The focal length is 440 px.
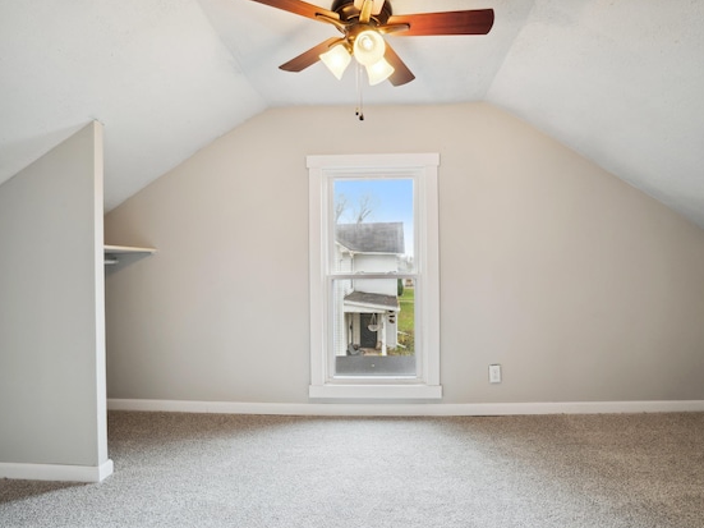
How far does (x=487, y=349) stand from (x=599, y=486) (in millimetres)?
1183

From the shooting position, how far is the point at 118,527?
1957 mm

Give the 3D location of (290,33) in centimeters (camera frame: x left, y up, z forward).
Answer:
(31, 119, 229)

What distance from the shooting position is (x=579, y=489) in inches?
82.1

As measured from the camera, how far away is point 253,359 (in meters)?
3.30

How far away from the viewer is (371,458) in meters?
2.51

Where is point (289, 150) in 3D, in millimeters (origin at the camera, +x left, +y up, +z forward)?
(460, 844, 3281)

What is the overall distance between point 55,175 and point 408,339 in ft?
7.97

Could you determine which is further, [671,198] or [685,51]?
[671,198]

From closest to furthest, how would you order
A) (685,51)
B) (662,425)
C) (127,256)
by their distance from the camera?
(685,51), (662,425), (127,256)

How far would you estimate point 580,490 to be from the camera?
81.7 inches

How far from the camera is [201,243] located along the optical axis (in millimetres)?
3336

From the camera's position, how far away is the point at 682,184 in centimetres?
265

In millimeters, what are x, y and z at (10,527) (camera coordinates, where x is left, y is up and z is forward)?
(1491, -1154, 1985)

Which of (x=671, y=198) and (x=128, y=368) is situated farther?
(x=128, y=368)

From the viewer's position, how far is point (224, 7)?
2.09 m

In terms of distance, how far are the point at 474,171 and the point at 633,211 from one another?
3.87ft

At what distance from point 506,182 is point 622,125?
2.74ft

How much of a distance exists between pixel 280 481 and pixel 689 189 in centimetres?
299

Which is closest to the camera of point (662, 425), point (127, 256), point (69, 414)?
point (69, 414)

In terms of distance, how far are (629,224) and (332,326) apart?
2.31 meters

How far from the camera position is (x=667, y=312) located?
306 cm
